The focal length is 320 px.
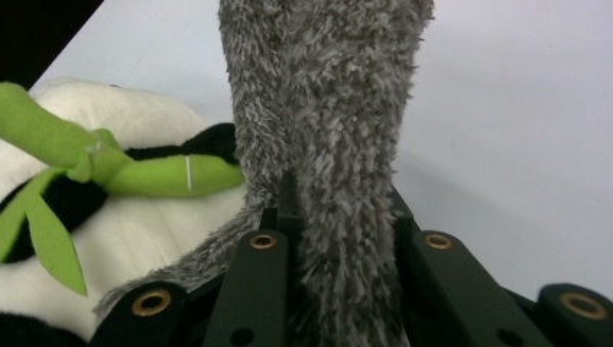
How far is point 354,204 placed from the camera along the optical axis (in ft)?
0.233

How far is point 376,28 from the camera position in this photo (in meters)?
0.071

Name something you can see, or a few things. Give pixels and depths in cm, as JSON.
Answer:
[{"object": "grey cloth", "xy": [324, 145], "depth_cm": 7.3}, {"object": "green sprig", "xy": [169, 175], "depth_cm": 13.1}]

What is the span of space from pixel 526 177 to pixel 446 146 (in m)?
0.045

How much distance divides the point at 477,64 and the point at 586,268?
5.16 inches

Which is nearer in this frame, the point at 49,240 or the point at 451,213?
the point at 49,240

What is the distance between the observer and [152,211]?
13.1 cm

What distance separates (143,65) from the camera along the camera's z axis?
338 millimetres

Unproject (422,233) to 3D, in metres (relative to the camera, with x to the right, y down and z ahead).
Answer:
(0.028, 0.015, 0.076)

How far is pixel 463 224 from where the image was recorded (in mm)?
175

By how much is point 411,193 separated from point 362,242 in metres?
0.132

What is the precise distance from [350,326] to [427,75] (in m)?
0.192

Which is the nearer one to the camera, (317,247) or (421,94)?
(317,247)

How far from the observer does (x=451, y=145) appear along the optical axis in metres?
0.193

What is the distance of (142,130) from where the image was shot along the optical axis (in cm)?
16.3

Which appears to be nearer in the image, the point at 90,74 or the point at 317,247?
the point at 317,247

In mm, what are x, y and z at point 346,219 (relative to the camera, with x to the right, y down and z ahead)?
(9, 10, 71)

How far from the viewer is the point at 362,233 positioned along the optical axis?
0.070 meters
